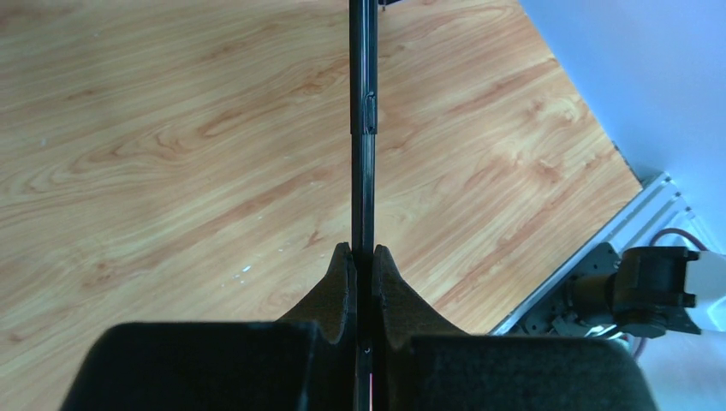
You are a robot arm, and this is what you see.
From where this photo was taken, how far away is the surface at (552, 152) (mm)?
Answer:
547 mm or so.
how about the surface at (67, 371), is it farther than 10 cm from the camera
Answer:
yes
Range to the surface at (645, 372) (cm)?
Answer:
Somewhere near 49.5 cm.
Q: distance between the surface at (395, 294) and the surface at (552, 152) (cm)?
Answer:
approx 53.4 cm
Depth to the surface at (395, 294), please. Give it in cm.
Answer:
Its depth is about 9.7 cm.
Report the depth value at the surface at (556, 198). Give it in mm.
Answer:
I'd say 528 mm.
